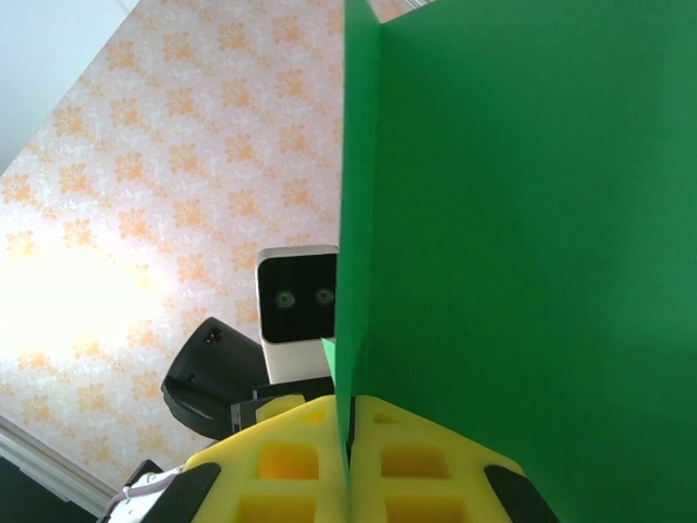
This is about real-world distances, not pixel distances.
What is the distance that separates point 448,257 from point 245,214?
25.80 inches

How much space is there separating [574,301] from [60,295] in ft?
2.724

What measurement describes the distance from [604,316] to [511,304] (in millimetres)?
22

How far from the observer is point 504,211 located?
4.38 inches

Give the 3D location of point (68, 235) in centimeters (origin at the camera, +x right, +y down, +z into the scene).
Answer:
(-48.4, -3.7, 71.6)

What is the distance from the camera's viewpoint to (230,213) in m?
0.731

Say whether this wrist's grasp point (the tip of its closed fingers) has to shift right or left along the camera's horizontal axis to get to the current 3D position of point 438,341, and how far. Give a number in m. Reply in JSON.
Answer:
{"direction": "right", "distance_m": 0.023}

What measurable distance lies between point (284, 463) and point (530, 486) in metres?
0.039

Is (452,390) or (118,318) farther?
(118,318)

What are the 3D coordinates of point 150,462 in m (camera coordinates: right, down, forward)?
(-0.229, 0.232, 0.479)

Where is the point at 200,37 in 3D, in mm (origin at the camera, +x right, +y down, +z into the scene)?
(-256, -371, 711)

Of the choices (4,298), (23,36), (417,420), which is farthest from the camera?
(23,36)

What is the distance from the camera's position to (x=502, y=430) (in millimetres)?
113

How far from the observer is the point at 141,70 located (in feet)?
2.323

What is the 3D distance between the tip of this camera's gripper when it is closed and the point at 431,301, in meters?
0.040

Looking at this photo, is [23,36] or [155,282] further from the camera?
[23,36]

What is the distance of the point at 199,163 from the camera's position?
0.723m

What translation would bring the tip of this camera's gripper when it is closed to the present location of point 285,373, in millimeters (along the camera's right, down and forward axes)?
(-33, 21, 116)

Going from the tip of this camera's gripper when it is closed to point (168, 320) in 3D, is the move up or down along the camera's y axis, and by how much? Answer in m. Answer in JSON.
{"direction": "down", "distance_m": 0.074}

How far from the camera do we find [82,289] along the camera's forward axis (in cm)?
72.2

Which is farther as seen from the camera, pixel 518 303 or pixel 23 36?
pixel 23 36

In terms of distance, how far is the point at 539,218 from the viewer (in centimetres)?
10.8

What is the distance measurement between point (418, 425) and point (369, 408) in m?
0.011

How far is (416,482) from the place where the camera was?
0.197 ft

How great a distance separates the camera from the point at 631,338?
0.334 feet

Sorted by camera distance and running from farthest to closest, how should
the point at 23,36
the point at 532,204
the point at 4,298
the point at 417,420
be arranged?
1. the point at 23,36
2. the point at 4,298
3. the point at 532,204
4. the point at 417,420

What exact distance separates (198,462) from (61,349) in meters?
0.826
